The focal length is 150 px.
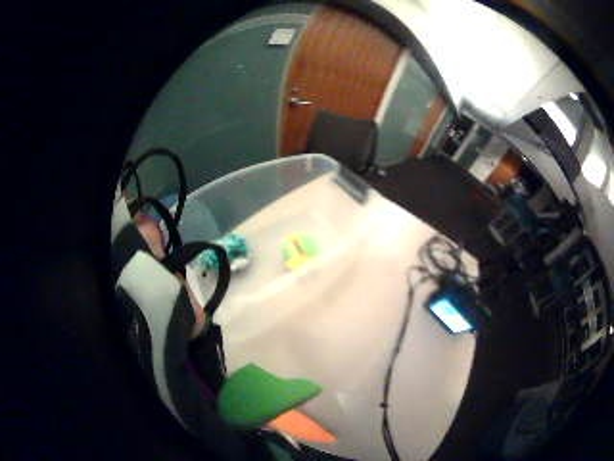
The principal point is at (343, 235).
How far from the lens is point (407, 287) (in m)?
0.344

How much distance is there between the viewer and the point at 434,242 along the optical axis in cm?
42.8

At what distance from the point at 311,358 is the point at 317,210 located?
35.0 centimetres

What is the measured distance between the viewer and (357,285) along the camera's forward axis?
34.3 cm

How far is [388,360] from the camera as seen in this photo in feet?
0.791

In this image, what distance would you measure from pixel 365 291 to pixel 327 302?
0.095 meters

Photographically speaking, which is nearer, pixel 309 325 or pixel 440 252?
pixel 309 325

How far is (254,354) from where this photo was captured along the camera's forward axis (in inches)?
8.35

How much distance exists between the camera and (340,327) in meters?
0.284

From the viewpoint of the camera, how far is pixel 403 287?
0.344 m

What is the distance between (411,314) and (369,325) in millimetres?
108

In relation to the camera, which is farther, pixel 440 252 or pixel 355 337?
pixel 440 252

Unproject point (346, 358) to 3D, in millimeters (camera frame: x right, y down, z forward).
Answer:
(6, 257, 244)

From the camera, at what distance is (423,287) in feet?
1.123

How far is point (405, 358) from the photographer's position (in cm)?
24.2

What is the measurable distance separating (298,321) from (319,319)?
0.156 feet

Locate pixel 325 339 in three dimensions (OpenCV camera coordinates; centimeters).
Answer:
(-3.9, 22.2, 26.7)

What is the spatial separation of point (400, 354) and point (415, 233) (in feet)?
1.168

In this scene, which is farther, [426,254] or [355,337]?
[426,254]

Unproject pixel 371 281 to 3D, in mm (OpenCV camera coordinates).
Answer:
(70, 115, 351)

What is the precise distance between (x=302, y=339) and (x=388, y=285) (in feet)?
0.786
